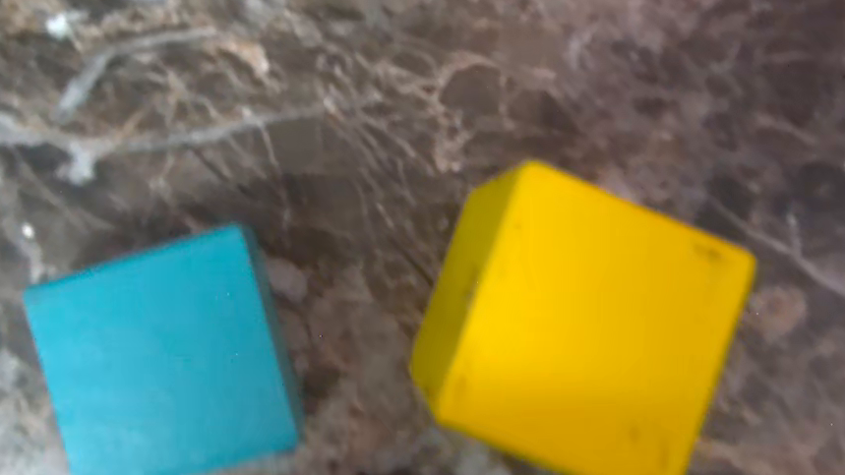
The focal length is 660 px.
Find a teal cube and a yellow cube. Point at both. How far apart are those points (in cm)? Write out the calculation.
Teal cube: at (164, 366), depth ≈ 8.7 cm
Yellow cube: at (583, 336), depth ≈ 7.4 cm
Offset in the image plane ≈ 5.1 cm
Depth offset = 8.7 - 7.4 = 1.3 cm
Total distance = √(offset in the image plane² + depth offset²) = √(5.1² + 1.3²) = 5.3 cm
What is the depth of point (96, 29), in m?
0.101
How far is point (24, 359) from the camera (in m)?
0.100
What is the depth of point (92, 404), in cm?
8.7
